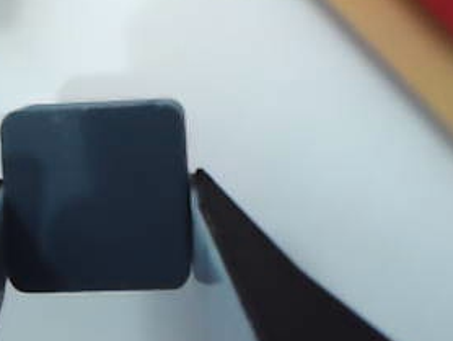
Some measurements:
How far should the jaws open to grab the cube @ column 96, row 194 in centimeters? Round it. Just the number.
3
